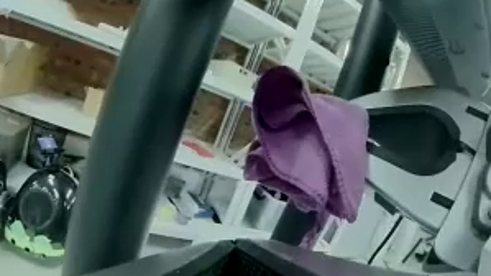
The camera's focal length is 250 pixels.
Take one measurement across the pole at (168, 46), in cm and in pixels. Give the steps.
Actual size: about 4.7 cm
Endpoints: (128, 31), (209, 62)
Apparent size = sqrt((209 - 128)^2 + (62 - 31)^2) = 87 px
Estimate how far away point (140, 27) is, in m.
0.12
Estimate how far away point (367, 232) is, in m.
2.02
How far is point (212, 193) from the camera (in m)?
1.96
